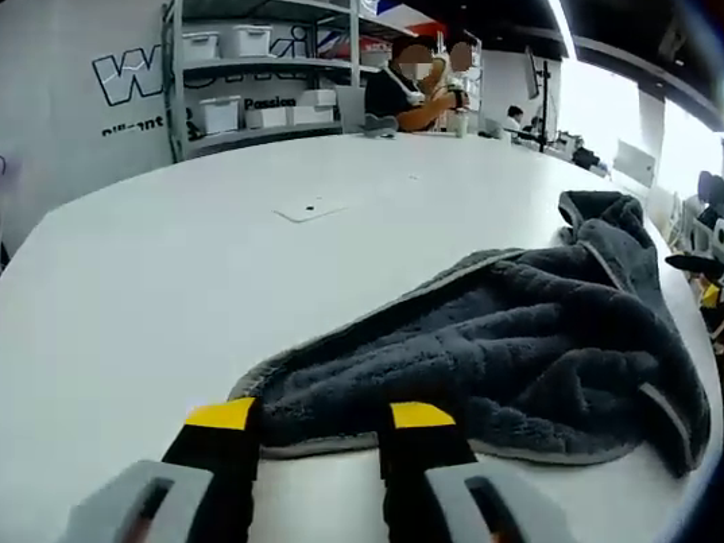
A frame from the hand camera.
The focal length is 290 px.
Prompt: Are the camera and pixel <406, 361> less than 6 centimeters apart?
Response: No.

Prompt: Tell me the distance from the camera to pixel <305, 50>. Use centimeters.
Response: Around 221.8 centimeters.

Prompt: which is nearer, pixel <228, 42> or pixel <386, 392>
Response: Pixel <386, 392>.

Prompt: Give an estimate of the distance between pixel <228, 42> and pixel <197, 142>. Use centimeters.
Response: Around 77.8 centimeters.

Prompt: please estimate depth for pixel <197, 142>
Use centimeters.
Response: Around 149.9 centimeters.

Prompt: I need to know if pixel <188, 408> is closer than 17 centimeters to the camera.
Response: Yes.

Prompt: What's the camera's distance to pixel <142, 302> in centimeters?
Response: Around 17.7 centimeters.

